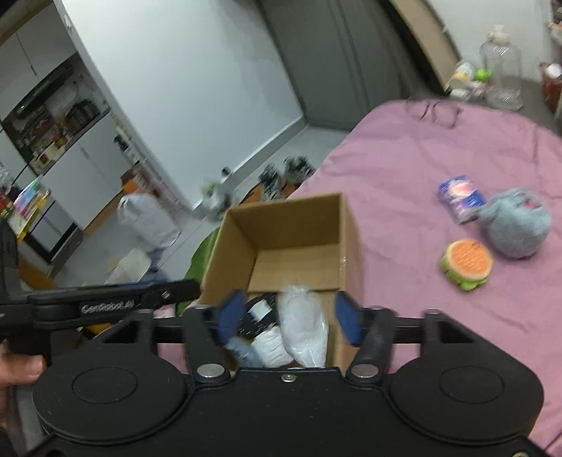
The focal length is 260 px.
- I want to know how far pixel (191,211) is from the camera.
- About 135.3cm
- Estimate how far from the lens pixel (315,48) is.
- About 111.6cm
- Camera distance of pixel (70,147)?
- About 151.2cm
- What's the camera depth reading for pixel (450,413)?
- About 3.6cm
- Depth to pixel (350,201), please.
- About 40.2cm
